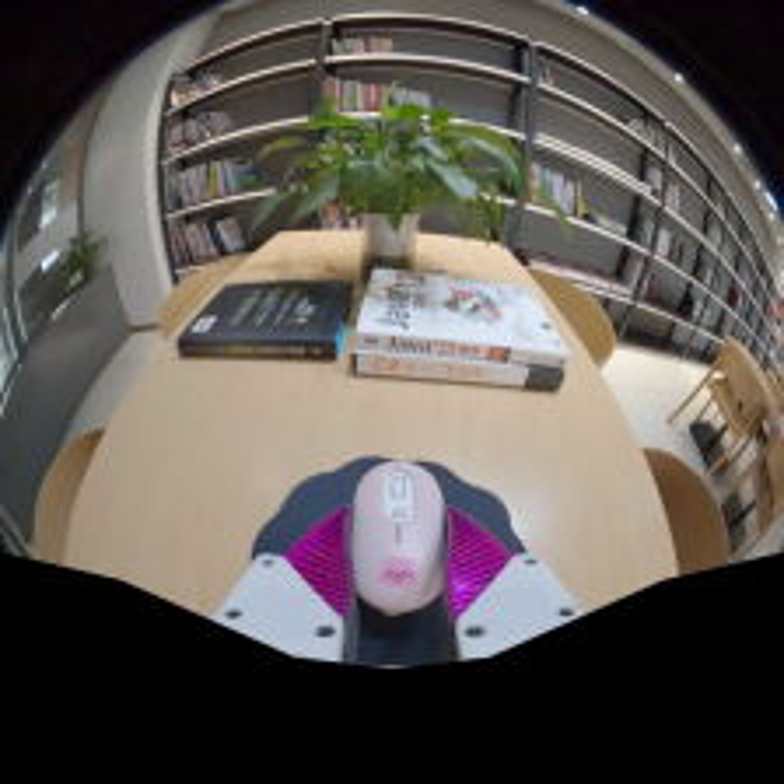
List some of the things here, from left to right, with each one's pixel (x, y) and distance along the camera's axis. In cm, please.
1. wooden chair: [194, 292], 64.2 cm
2. white book: [232, 236], 165.0 cm
3. black book: [299, 316], 40.0 cm
4. white book: [379, 365], 35.3 cm
5. white book: [407, 313], 37.5 cm
6. wooden chair: [579, 309], 67.8 cm

